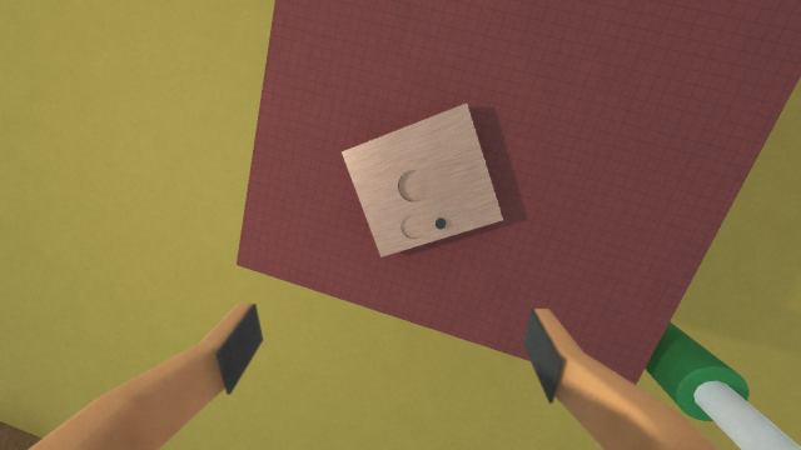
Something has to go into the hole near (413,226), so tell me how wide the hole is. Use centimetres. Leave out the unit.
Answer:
3.5
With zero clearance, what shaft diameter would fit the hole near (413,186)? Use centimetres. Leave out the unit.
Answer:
4.4
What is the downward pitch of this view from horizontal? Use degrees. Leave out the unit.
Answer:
75
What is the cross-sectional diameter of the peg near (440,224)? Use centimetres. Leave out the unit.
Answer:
1.4
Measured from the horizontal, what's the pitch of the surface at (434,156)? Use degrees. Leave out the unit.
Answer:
0
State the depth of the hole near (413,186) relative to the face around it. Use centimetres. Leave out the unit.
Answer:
1.0
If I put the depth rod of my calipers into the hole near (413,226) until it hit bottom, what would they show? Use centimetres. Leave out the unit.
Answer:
0.5
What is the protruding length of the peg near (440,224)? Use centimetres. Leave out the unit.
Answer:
0.9
